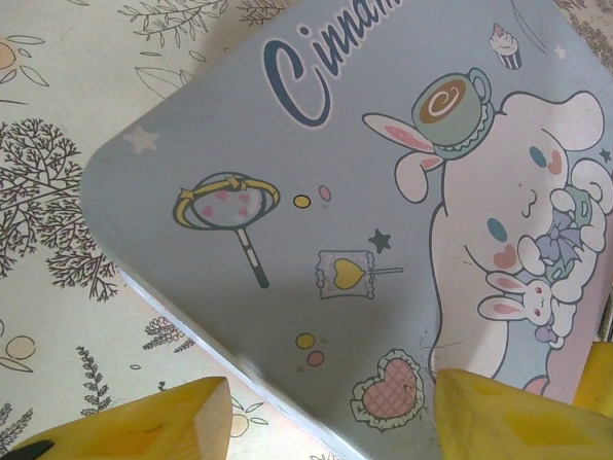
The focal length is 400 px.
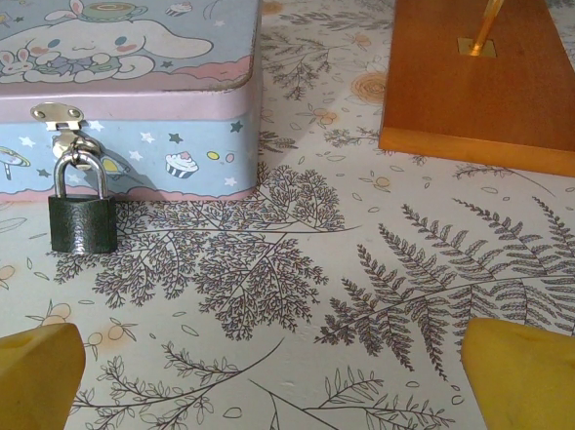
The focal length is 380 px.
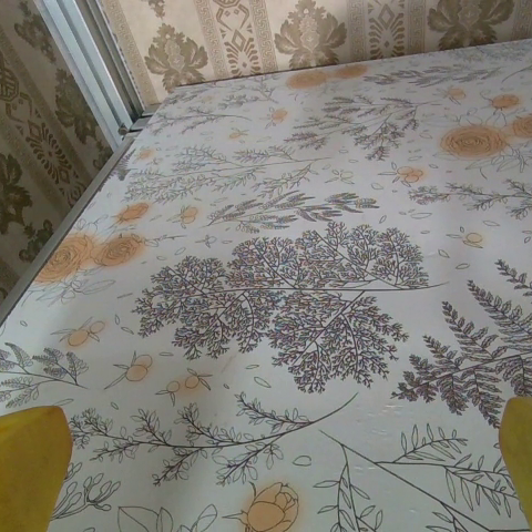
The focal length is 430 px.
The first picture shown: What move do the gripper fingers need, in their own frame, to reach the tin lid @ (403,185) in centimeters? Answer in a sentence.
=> In the tool frame, the tin lid @ (403,185) is offset from the fingertips by 1.8 centimetres to the right, 4.1 centimetres up and 3.0 centimetres forward.
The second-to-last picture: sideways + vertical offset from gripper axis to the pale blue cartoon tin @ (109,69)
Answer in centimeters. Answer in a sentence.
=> The lateral and vertical move bringing the gripper in line with the pale blue cartoon tin @ (109,69) is 7.2 centimetres to the left and 5.1 centimetres up.
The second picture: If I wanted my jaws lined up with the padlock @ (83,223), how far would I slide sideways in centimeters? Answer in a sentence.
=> The left-right offset of the padlock @ (83,223) with respect to the end effector is 9.0 centimetres to the left.
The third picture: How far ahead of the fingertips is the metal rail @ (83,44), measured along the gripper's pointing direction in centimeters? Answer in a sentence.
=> For the fingertips to be even with the metal rail @ (83,44), the arm must advance 39.4 centimetres.
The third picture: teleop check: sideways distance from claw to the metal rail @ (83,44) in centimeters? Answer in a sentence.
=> The side offset from the fingertips to the metal rail @ (83,44) works out to 18.8 centimetres to the left.
